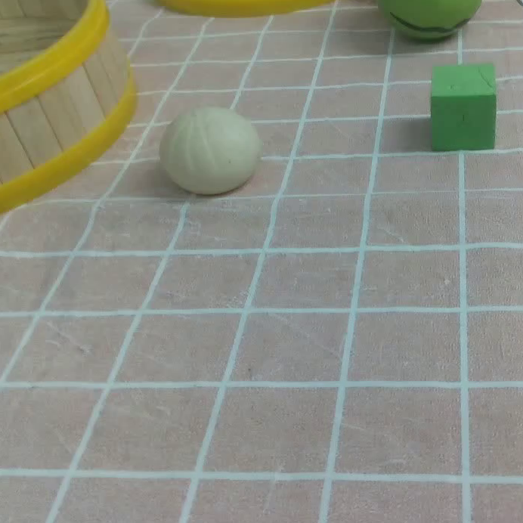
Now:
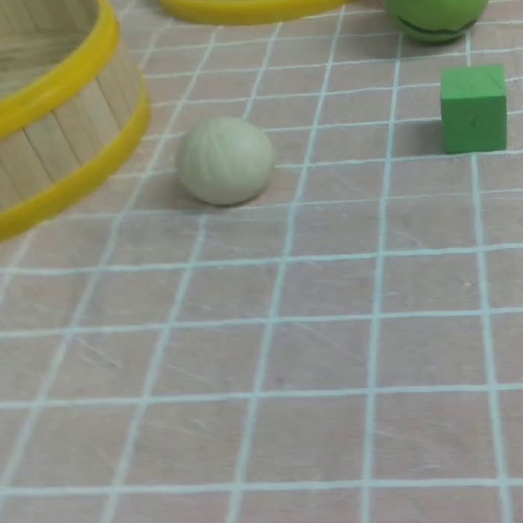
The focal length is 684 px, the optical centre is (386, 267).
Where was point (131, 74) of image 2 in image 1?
[118, 60]
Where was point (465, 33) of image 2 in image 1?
[458, 32]
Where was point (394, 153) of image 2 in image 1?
[382, 148]
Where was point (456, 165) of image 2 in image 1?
[443, 162]
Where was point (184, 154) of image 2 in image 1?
[169, 143]
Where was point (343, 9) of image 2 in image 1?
[336, 4]
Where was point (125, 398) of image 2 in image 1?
[92, 384]
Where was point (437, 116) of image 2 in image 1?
[426, 114]
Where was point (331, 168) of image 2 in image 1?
[315, 161]
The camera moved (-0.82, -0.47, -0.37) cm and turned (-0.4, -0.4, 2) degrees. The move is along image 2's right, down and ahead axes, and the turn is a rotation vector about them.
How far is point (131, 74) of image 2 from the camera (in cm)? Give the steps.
In image 1: (118, 60)
Lens distortion: small
Corrected for the turn = (118, 60) rotated by (0.4, 0.4, -2) degrees = (116, 65)
Shift in x = 116 - 131 = -15 px
Pixels from centre = 116 - 386 = -270 px
Depth = (focal length × move right - pixels from centre × move ahead) / shift = (684 × (-0.82) - (-270) × (-0.37)) / (-15) = (-560.88 - 99.9) / (-15) = -660.78 / (-15) = 44.1 cm
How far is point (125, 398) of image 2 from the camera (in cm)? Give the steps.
In image 1: (92, 384)
Lens distortion: small
Corrected for the turn = (92, 384) rotated by (0.4, 0.4, -2) degrees = (102, 389)
Shift in x = 102 - 125 = -23 px
Pixels from centre = 102 - 386 = -284 px
Depth = (focal length × move right - pixels from centre × move ahead) / shift = (684 × (-0.82) - (-284) × (-0.37)) / (-23) = (-560.88 - 105.08) / (-23) = -665.96 / (-23) = 29.0 cm
